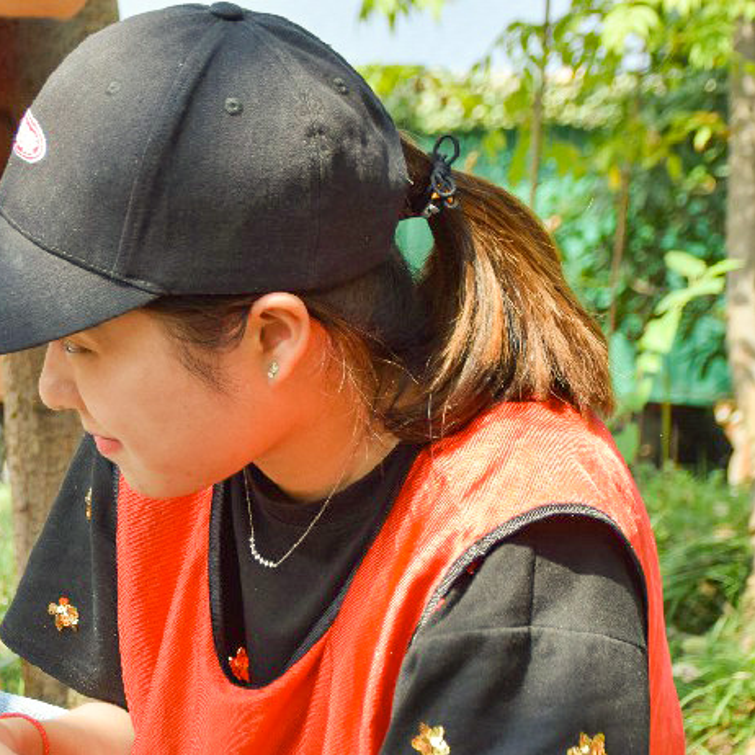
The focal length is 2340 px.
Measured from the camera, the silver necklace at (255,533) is 190 cm away.
